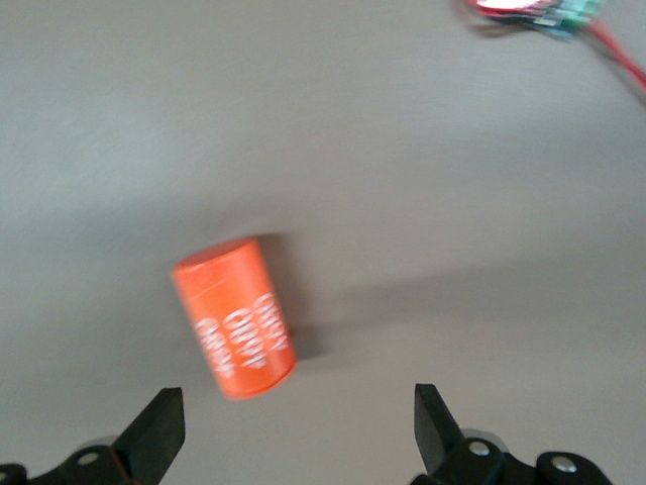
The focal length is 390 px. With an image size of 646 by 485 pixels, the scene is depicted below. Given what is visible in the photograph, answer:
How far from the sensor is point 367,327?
249mm

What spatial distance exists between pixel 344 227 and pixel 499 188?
0.303ft

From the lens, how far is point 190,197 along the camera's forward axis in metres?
0.23

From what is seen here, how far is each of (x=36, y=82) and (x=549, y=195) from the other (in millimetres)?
298

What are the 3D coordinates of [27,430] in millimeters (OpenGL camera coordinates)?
(-209, -129, -273)

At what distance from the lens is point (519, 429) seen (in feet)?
0.87

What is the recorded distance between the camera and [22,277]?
245 mm

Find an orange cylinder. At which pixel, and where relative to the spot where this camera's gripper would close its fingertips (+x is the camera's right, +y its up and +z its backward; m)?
(234,318), offset (-0.038, 0.024, -0.042)

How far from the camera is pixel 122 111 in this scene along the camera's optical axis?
0.720 ft

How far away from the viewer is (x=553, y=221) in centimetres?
23.0

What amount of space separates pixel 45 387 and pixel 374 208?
252 millimetres

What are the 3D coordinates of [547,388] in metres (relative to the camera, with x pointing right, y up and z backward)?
(0.147, -0.094, -0.257)

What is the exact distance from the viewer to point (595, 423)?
263 mm

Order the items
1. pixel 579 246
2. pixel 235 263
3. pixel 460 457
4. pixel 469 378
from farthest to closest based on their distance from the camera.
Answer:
pixel 469 378 → pixel 579 246 → pixel 235 263 → pixel 460 457

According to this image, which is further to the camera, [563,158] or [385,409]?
[385,409]

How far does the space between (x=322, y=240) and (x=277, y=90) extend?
0.292ft

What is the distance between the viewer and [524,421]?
264 mm

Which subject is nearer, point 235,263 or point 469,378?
point 235,263
